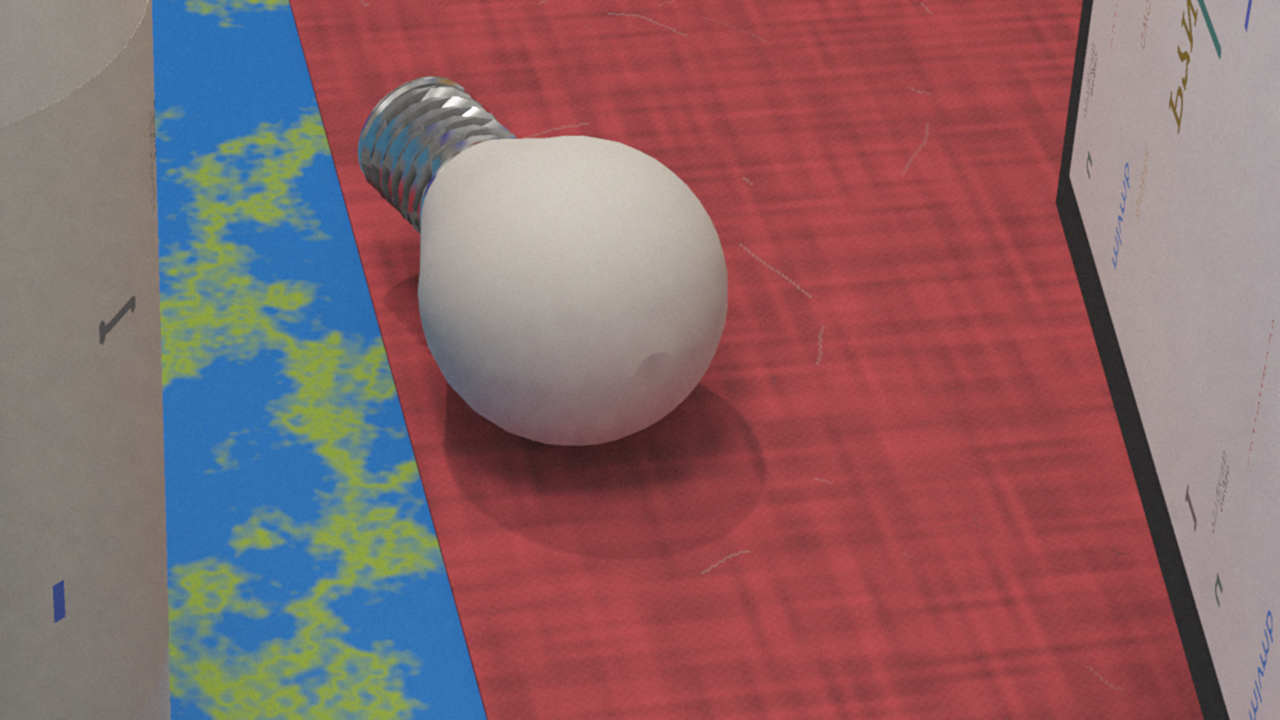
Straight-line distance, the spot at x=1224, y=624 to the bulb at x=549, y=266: 19.8 cm.
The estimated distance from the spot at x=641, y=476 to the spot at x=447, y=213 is 5.9 cm.
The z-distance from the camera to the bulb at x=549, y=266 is 67.2 cm.
